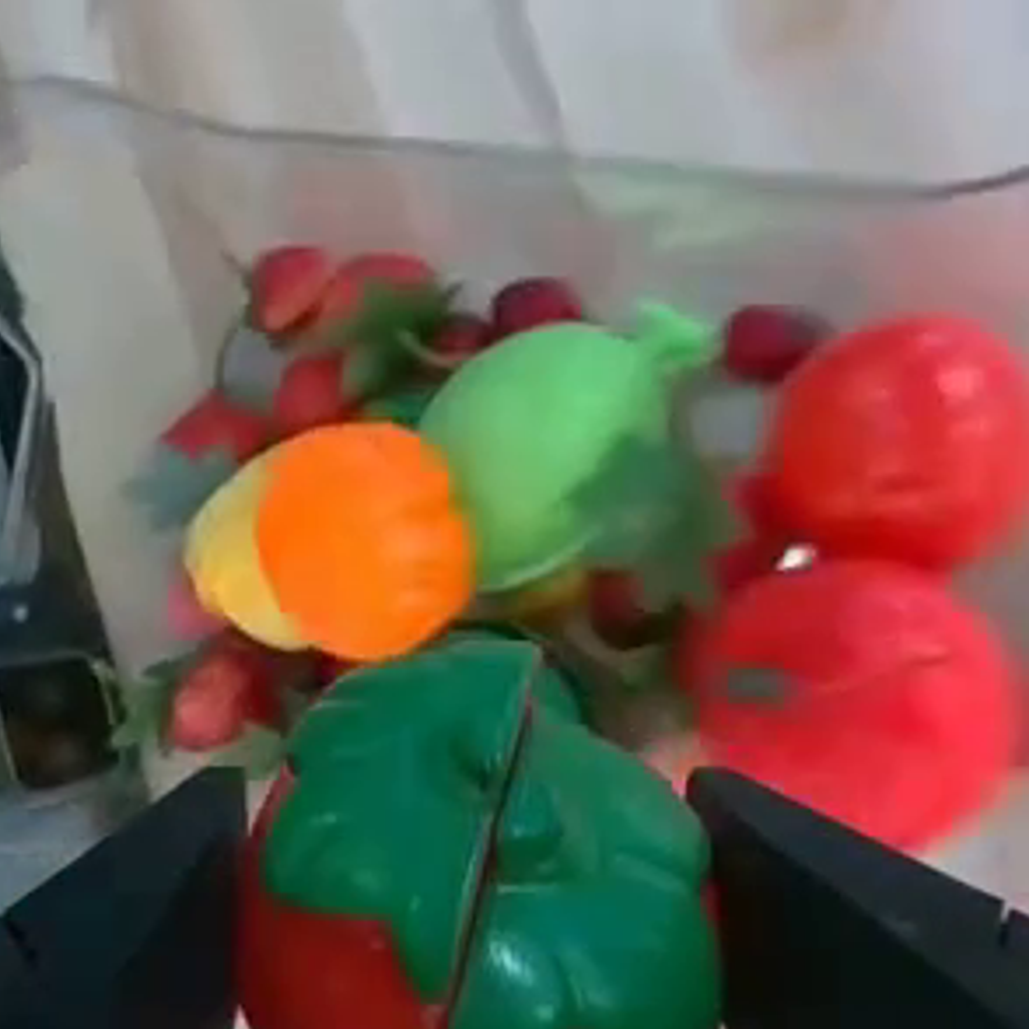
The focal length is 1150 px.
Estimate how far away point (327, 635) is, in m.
0.251
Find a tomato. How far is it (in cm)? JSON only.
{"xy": [908, 449], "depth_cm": 22.0}
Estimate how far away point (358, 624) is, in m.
0.245
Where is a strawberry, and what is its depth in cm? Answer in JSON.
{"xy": [295, 264], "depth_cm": 30.9}
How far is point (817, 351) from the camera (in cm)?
23.9
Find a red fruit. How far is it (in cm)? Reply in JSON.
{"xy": [768, 334], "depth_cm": 24.6}
